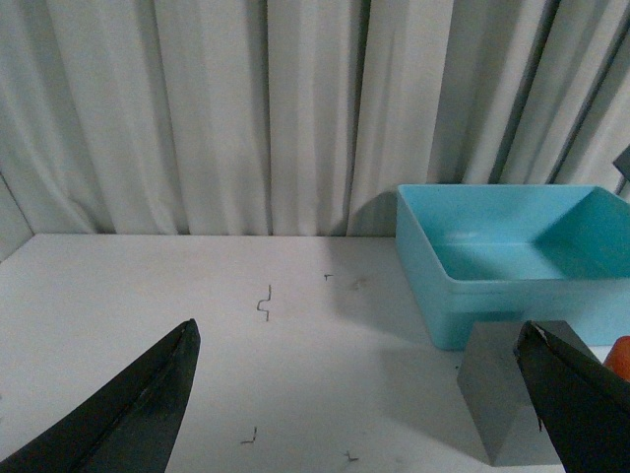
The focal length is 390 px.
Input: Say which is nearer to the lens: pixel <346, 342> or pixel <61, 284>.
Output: Pixel <346, 342>.
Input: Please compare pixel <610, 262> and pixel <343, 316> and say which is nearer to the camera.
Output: Pixel <343, 316>.
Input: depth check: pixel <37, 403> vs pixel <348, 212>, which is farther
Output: Pixel <348, 212>.
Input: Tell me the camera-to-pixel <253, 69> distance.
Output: Roughly 49.5 cm.
